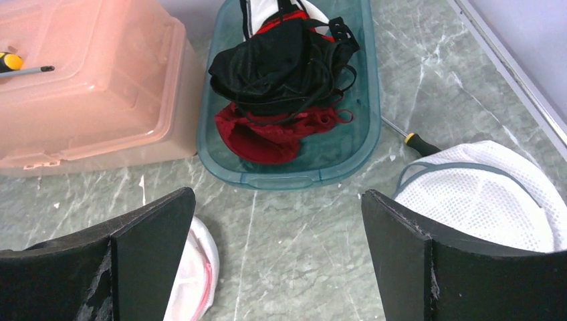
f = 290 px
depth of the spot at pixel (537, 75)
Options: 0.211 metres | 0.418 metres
0.418 metres

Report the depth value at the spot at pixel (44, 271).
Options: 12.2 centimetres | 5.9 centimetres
5.9 centimetres

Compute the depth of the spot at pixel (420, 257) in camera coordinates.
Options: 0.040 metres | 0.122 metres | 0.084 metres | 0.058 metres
0.084 metres

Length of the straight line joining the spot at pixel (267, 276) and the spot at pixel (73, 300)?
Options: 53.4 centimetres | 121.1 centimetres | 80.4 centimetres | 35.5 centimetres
35.5 centimetres

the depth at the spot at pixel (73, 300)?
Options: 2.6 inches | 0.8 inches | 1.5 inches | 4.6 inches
2.6 inches

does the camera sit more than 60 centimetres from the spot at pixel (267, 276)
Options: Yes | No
No

